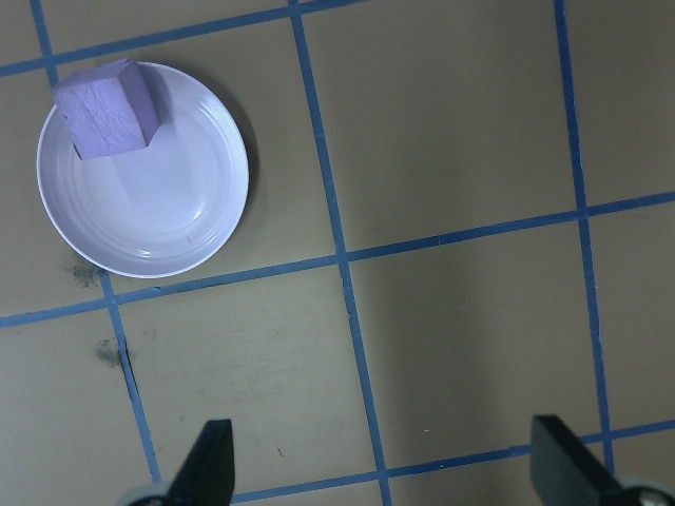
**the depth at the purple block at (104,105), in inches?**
Around 15.8 inches

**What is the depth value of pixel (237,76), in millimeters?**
Around 466 millimeters

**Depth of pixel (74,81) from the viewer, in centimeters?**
Around 40.0 centimeters

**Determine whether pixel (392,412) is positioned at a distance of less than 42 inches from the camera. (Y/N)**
Y

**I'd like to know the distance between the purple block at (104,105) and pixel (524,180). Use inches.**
Around 15.1 inches

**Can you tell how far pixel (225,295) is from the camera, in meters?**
Around 0.496 meters

